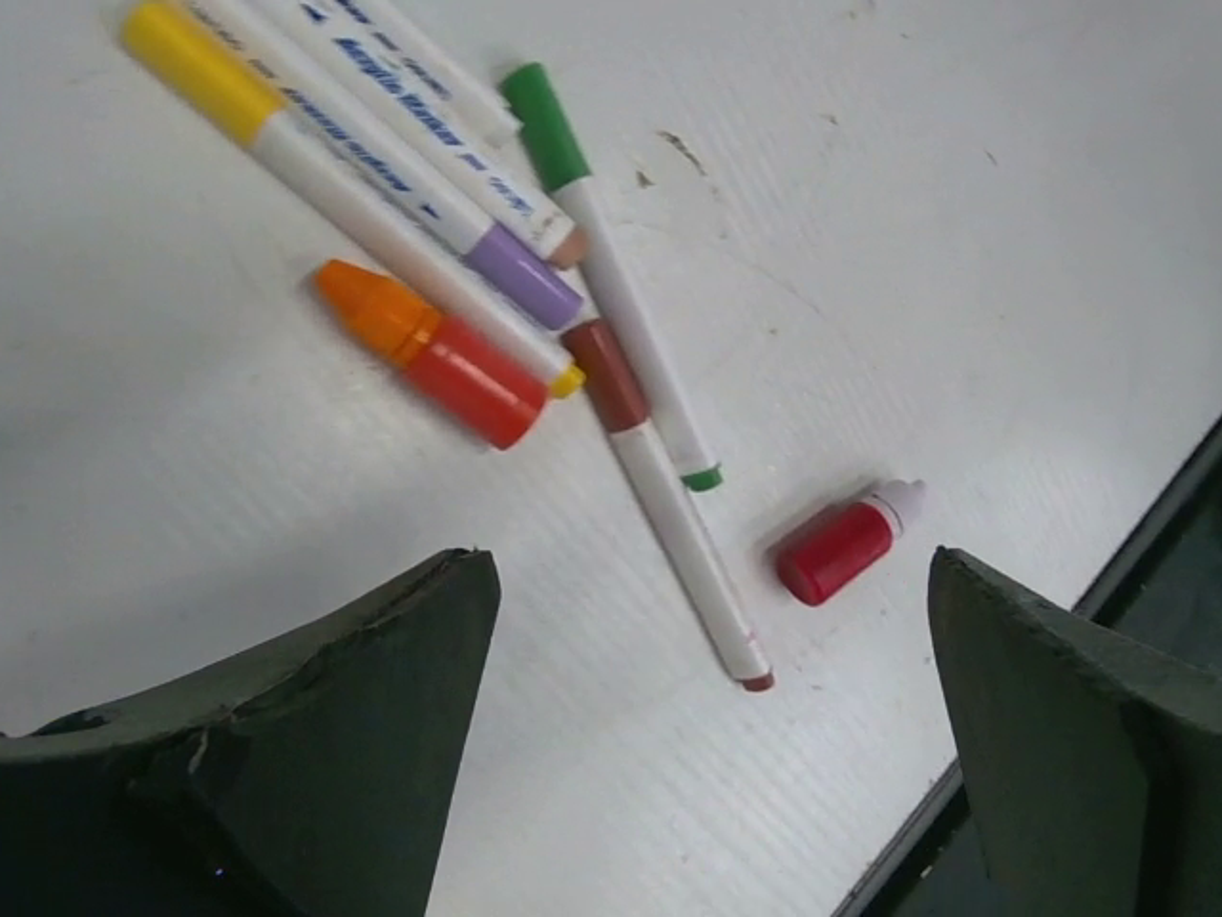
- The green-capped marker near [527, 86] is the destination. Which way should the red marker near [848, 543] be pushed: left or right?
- Left
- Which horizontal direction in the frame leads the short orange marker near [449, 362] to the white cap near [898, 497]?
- Right
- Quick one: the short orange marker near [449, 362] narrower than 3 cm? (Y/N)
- Y
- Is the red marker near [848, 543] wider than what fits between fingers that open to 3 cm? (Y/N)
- N
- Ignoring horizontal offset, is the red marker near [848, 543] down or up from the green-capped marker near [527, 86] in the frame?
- Down
